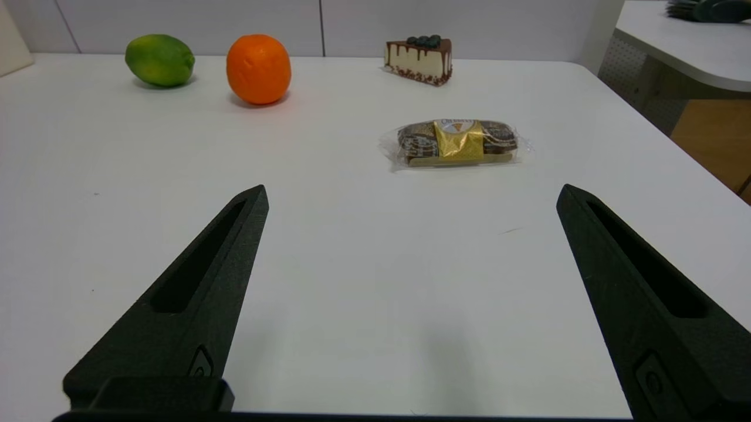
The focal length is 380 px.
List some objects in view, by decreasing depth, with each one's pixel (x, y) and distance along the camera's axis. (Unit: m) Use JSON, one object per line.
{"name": "cake slice", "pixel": [424, 59], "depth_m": 0.496}
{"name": "green lime", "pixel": [162, 60], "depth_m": 0.471}
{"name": "orange fruit", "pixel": [259, 71], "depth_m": 0.426}
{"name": "wrapped chocolate pastry", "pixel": [444, 142], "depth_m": 0.335}

